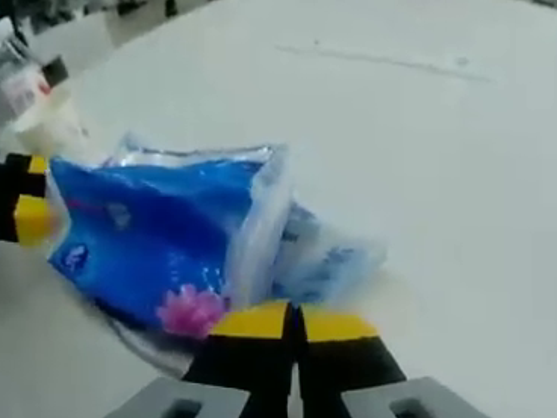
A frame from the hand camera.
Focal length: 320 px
[INFO] the surface at column 442, row 147 camera distance: 21.9 cm
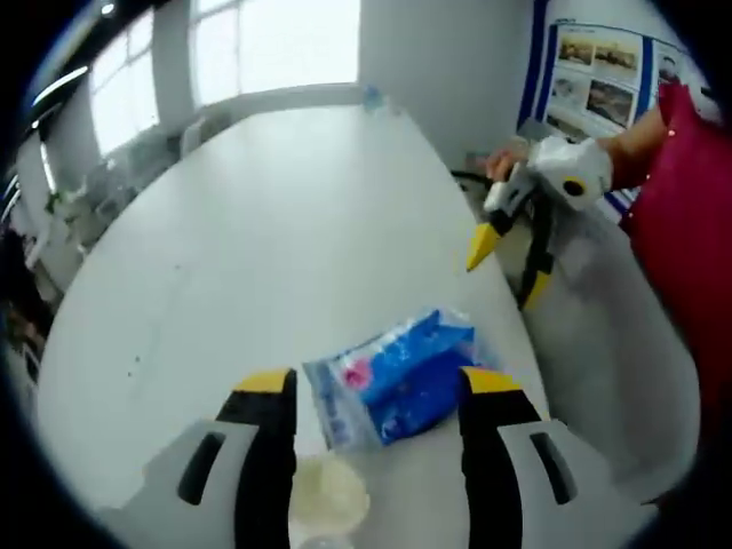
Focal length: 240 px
[INFO] the white table at column 263, row 228 camera distance: 43.8 cm
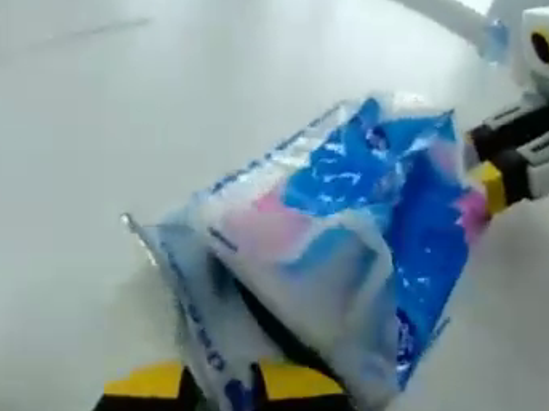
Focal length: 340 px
[INFO] the surface at column 42, row 125 camera distance: 19.1 cm
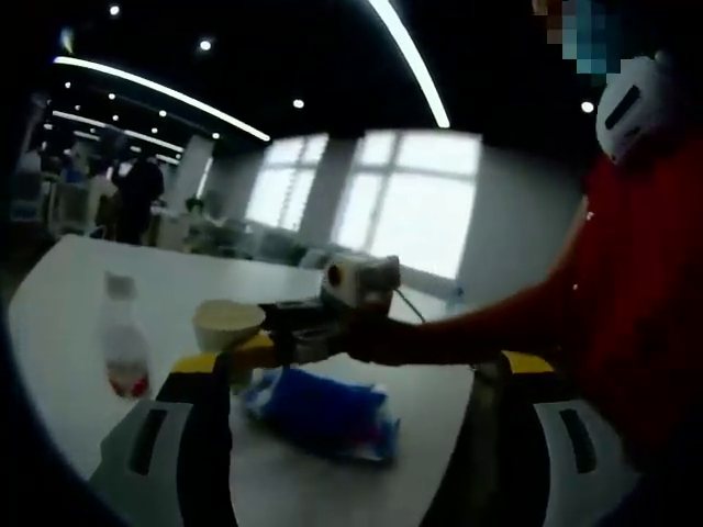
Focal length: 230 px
[INFO] the blue packet at column 324, row 412 camera distance: 23.1 cm
